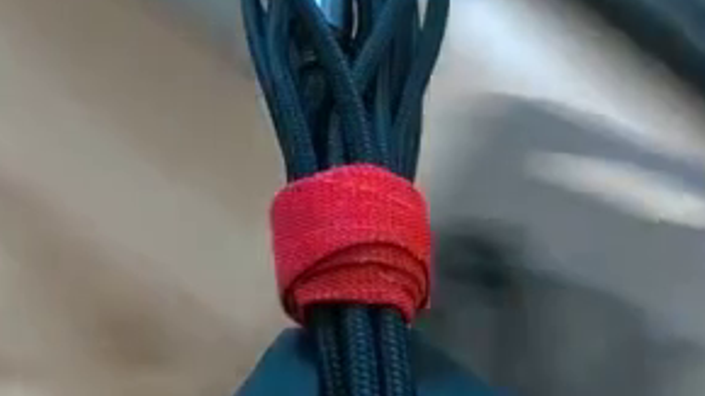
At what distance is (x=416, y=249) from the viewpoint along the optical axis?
0.095m

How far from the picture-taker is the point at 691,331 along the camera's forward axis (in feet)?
1.016

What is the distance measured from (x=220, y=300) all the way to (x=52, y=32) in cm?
12.0

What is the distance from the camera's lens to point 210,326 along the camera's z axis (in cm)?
26.4

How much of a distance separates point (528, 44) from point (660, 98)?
0.062 m

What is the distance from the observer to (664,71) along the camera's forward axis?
35.9cm

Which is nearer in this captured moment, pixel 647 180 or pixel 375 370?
pixel 375 370

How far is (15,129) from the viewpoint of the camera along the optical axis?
0.896ft

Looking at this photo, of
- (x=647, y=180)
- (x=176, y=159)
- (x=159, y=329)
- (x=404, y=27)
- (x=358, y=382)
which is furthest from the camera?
(x=647, y=180)

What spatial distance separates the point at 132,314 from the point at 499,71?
0.592 feet

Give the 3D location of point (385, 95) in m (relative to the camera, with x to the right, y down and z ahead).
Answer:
(0.004, -0.014, 0.108)

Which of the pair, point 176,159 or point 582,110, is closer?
point 176,159

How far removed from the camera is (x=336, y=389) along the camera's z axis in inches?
3.37

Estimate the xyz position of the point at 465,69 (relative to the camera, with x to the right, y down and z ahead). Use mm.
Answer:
(46, -53, 333)

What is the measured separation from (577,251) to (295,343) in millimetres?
231

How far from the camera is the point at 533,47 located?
0.346 meters

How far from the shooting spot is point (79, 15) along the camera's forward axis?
297 millimetres
